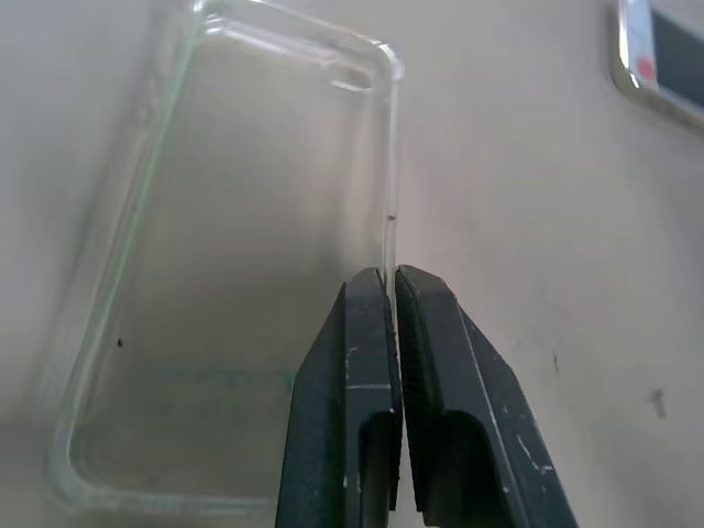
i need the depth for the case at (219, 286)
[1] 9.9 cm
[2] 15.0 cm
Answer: 1
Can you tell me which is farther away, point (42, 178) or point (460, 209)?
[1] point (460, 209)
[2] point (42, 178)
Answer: 1
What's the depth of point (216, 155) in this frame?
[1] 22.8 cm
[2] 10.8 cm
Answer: 2
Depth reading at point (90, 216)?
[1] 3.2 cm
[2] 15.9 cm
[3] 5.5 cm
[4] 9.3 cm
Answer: 4
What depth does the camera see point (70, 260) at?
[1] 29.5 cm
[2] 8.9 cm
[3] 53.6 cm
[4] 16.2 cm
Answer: 2
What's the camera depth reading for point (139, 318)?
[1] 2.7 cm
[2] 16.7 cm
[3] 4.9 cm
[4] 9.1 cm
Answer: 4
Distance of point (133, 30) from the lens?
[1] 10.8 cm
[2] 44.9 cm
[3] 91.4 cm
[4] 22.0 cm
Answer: 1
